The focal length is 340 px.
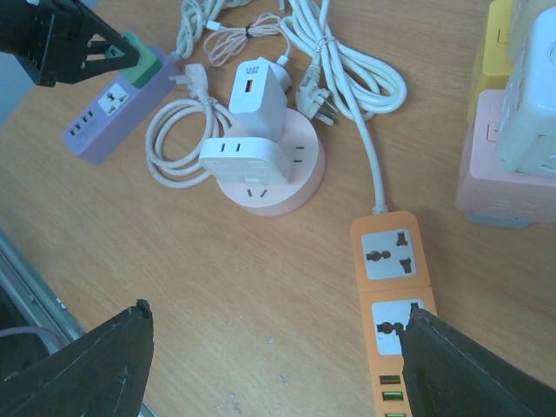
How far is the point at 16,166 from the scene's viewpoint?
1.551ft

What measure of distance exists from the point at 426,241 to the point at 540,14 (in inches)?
6.38

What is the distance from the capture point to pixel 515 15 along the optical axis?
0.190m

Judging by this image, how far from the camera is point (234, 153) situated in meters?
0.247

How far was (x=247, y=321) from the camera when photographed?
0.294 meters

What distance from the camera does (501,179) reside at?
0.182 metres

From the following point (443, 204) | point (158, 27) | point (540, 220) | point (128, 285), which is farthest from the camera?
point (158, 27)

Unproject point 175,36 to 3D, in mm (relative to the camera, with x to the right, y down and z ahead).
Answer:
(-132, -224, 447)

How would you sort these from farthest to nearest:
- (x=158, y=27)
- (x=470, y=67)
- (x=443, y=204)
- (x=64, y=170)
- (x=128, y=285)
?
(x=158, y=27) > (x=64, y=170) > (x=128, y=285) > (x=470, y=67) > (x=443, y=204)

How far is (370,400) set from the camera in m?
0.244

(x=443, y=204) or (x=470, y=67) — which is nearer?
(x=443, y=204)

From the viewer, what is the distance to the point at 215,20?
42.7 cm

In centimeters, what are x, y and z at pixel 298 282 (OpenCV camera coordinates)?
(1.9, 6.5, 28.9)

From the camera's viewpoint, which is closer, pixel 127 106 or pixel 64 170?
pixel 127 106

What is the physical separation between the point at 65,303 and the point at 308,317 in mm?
270

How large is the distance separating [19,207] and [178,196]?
0.811 ft

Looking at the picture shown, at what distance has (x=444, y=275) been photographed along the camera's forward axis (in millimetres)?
254

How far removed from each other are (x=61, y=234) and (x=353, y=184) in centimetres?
34.1

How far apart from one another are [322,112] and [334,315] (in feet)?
0.604

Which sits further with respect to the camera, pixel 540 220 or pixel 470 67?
pixel 470 67

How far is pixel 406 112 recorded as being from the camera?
1.002 ft

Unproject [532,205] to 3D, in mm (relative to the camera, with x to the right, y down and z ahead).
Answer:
(151, 0, 199)

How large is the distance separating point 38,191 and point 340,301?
1.336 ft
